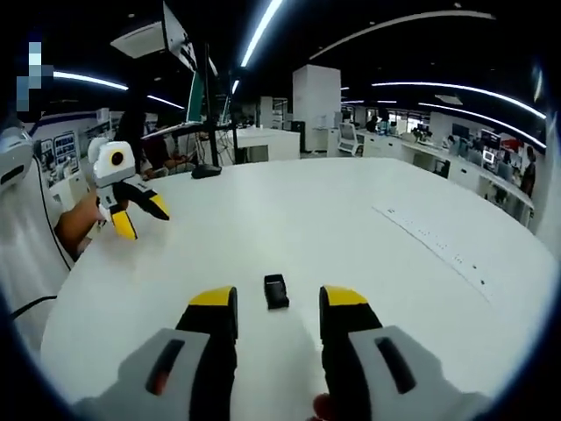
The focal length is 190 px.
- The surface at <314, 279> or the surface at <387, 145>, farther from camera?
- The surface at <387, 145>
- Need to know the nearer one: the surface at <244, 143> or the surface at <148, 264>.
- The surface at <148, 264>
- Which is more close to camera, the surface at <351, 284> or the surface at <421, 120>?
- The surface at <351, 284>
- Say the depth of the surface at <213, 231>. Give it in cm. Roughly is fine.
- 27 cm
